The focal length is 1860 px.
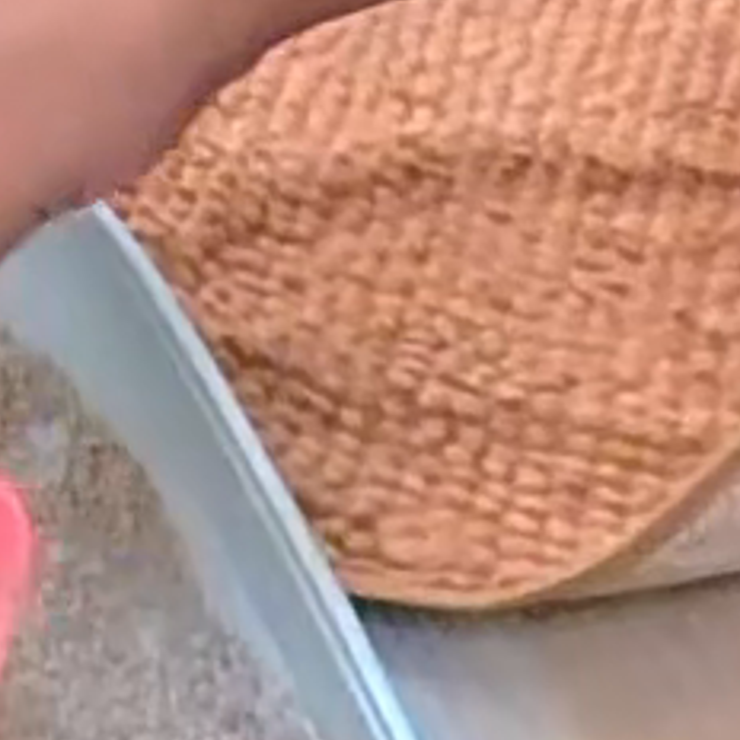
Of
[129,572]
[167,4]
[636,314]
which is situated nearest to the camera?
[167,4]

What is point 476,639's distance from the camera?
1.821 ft

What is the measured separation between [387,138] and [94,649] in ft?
0.702

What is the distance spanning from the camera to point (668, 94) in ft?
2.225

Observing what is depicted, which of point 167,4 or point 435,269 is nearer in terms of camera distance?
point 167,4

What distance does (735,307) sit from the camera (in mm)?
622

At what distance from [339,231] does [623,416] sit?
115 mm

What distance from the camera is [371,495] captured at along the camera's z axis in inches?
22.86

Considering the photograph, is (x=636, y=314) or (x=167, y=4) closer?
(x=167, y=4)

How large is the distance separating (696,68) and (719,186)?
0.062 meters

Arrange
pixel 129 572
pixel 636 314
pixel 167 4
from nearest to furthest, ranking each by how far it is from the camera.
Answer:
pixel 167 4, pixel 129 572, pixel 636 314

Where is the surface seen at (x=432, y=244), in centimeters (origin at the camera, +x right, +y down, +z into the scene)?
(2.1, -4.3, 63.3)

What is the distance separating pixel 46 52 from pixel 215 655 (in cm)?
21.3

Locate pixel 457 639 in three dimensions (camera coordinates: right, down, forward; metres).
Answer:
(0.025, 0.078, 0.554)

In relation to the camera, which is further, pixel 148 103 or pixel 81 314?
pixel 81 314

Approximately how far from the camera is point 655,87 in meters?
0.681

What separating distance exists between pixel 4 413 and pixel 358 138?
163 millimetres

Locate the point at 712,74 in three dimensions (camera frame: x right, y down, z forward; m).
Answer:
(0.127, -0.109, 0.686)

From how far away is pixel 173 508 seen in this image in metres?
0.552

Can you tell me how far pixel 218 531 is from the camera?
53.0cm

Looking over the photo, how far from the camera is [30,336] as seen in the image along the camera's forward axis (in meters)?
0.596

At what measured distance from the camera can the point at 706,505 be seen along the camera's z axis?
0.550m

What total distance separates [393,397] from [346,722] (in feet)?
0.393
